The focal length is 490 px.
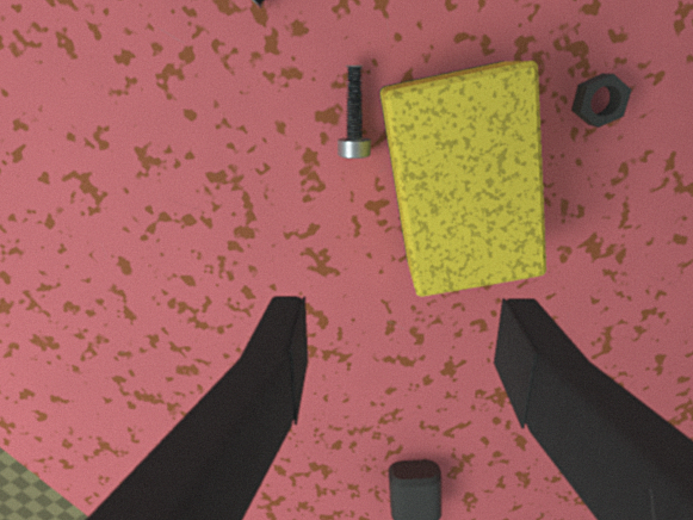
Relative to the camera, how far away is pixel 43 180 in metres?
0.236

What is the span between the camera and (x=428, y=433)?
291 millimetres

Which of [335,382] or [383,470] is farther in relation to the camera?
[383,470]

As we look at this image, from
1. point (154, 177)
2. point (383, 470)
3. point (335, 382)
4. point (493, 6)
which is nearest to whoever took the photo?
point (493, 6)

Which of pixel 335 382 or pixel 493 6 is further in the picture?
pixel 335 382

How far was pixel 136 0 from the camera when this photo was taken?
20.7 centimetres

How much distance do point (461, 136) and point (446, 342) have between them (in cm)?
12.3

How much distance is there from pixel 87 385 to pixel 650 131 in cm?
32.3

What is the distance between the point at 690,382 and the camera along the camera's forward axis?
10.85 inches

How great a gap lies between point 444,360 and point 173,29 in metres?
0.211

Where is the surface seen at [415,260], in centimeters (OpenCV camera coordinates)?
(2.9, 0.0, 20.7)

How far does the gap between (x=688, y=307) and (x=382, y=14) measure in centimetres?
21.7

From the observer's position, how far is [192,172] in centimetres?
23.4

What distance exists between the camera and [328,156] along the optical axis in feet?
0.755

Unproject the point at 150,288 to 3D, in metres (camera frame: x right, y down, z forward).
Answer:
(-0.103, 0.015, 0.257)

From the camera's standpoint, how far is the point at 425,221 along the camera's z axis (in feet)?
0.656

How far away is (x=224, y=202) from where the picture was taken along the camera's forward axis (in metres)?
0.239

